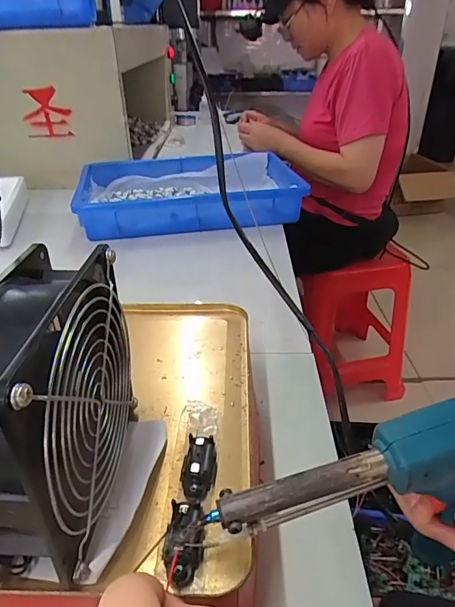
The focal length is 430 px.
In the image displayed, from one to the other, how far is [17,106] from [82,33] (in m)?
0.19

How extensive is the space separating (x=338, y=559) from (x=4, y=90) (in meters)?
0.87

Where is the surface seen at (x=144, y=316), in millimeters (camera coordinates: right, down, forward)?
(-74, 11, 385)

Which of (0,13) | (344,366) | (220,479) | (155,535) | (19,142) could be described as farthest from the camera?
(344,366)

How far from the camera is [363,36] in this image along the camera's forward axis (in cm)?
93.0

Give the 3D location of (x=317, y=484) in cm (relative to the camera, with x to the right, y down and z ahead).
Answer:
(4.1, 8.2, 19.6)

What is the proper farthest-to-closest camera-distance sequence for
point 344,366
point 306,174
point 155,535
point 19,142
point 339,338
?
point 339,338 > point 344,366 > point 306,174 > point 19,142 > point 155,535

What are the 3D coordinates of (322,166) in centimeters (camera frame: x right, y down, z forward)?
(22.1, -32.2, 101.0)

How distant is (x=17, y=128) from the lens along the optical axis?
0.81m

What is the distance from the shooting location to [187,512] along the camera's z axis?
0.21 metres

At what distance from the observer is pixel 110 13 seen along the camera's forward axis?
54.30 inches

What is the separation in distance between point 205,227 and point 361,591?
1.738 ft

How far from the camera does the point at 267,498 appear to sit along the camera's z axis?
193 millimetres

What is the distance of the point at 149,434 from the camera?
0.884 ft

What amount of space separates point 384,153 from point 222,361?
0.88 meters

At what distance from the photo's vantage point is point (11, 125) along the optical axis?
0.80 meters

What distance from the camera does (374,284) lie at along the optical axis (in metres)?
1.23

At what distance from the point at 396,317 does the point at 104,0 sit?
1.36m

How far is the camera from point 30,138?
2.692 feet

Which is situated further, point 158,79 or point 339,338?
point 339,338

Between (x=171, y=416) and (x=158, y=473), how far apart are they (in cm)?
4.2

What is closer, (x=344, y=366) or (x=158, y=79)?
(x=158, y=79)

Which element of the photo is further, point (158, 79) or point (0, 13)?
point (158, 79)
